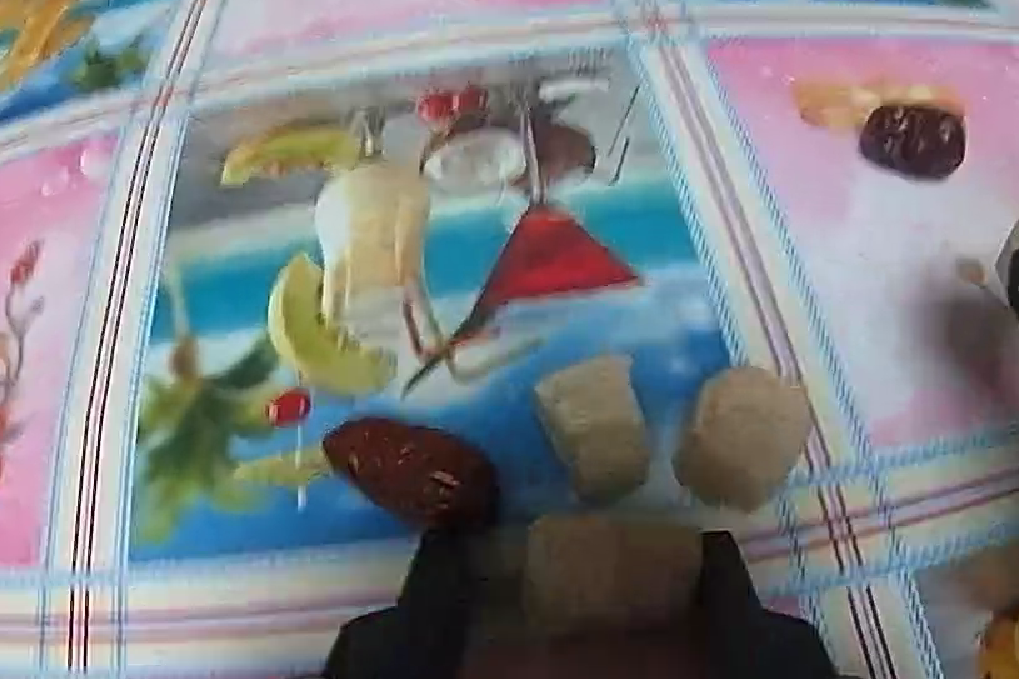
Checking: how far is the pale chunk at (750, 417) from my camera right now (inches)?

5.0 in

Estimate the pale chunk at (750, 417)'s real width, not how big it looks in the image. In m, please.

0.020 m

